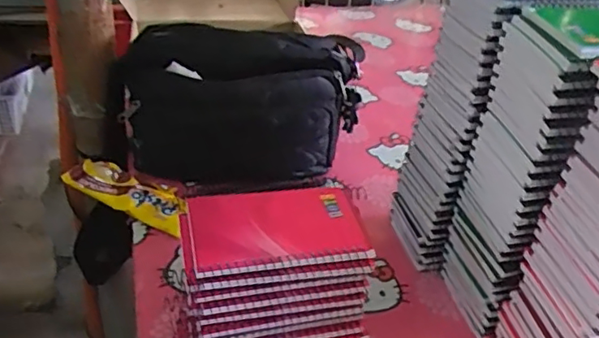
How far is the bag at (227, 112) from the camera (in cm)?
69.8
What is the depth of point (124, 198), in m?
0.64
